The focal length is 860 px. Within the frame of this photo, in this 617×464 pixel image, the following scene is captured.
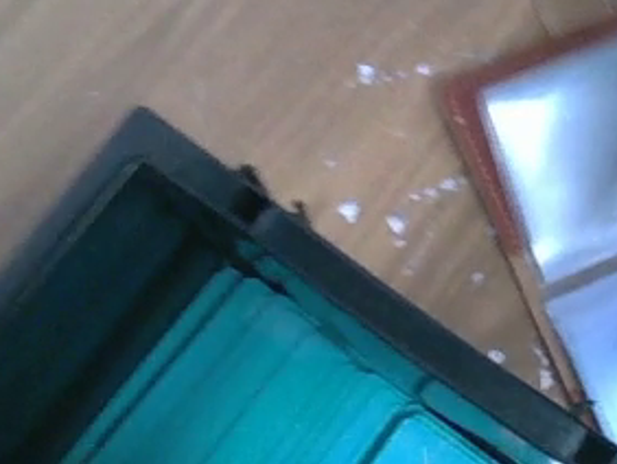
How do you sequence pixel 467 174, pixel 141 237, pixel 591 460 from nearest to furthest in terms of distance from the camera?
pixel 591 460 → pixel 141 237 → pixel 467 174

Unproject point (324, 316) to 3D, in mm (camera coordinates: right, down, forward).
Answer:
(4, 21, 209)

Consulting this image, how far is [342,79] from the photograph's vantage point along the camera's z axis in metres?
0.281

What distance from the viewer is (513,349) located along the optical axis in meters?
0.248

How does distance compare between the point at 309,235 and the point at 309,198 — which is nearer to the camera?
the point at 309,235

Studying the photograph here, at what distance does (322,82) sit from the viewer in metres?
0.282

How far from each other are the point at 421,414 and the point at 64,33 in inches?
6.72

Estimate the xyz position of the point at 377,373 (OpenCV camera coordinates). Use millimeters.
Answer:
(19, 39, 236)

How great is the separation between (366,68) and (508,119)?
48 millimetres

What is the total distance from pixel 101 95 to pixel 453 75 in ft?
0.367

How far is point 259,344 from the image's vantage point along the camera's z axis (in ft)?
0.806

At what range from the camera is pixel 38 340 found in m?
0.210

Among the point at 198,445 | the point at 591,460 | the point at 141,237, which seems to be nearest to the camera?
the point at 591,460

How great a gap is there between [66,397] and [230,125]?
97 mm

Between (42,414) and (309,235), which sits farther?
(42,414)

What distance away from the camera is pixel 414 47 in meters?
0.281

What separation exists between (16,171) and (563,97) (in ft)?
0.567

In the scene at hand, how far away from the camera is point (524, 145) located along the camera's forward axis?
26.3cm

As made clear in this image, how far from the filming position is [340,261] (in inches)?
7.29

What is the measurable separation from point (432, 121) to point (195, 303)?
3.61 inches

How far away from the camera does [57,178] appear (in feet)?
0.936

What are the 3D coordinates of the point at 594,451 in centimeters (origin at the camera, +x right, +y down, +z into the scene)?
(5.7, 4.3, 16.2)

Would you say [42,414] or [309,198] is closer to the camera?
[42,414]
